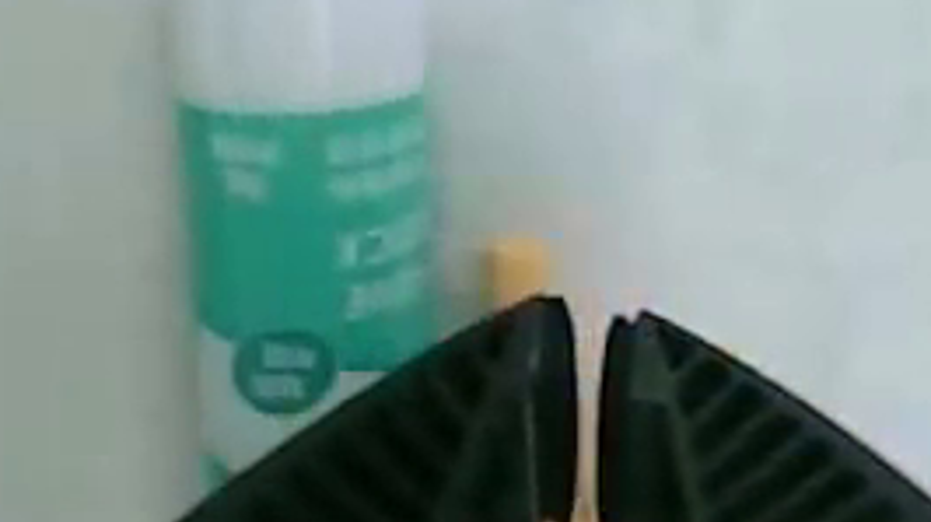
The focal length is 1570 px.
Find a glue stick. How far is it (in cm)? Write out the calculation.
Location: (306, 138)
Edge pixels: (185, 202), (430, 192)
Apparent span = √((430 − 185)² + (202 − 192)²) = 245 px
Actual span ≈ 2.3 cm
Depth = focal length × actual span / apparent span = 1570 × 2.3 / 245 = 14.7 cm
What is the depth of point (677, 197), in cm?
14.9
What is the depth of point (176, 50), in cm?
14.7
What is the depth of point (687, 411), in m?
0.12
